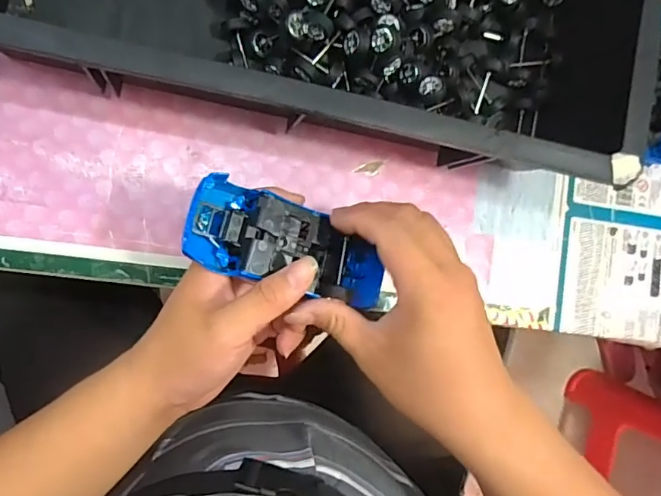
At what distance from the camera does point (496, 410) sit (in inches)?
11.14

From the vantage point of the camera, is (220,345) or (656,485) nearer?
(220,345)

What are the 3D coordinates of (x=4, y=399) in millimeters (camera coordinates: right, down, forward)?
(-296, 138, 445)

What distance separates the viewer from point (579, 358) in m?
1.397

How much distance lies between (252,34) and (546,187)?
0.883ft

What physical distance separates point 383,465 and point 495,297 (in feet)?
0.529

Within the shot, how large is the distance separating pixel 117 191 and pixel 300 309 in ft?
0.542

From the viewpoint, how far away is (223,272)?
303mm

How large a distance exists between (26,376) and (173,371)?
0.255m

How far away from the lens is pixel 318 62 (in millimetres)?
368

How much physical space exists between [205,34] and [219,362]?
0.241m

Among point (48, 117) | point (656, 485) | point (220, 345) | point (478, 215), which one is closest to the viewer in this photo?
point (220, 345)

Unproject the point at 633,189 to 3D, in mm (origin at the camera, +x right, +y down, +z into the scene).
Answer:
(260, -50, 472)

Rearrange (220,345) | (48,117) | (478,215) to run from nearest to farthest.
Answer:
(220,345) → (48,117) → (478,215)

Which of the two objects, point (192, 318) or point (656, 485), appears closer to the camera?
point (192, 318)

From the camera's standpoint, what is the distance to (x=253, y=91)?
0.297 meters

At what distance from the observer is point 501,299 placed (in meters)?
0.440

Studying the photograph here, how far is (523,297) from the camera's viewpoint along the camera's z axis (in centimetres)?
44.2

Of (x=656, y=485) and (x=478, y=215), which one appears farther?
(x=656, y=485)

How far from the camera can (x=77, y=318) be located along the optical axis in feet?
1.541

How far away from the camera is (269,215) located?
0.302 meters

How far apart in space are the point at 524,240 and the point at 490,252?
0.112 feet

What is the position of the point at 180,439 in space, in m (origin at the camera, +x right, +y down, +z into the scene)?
(-0.116, 0.148, 0.391)
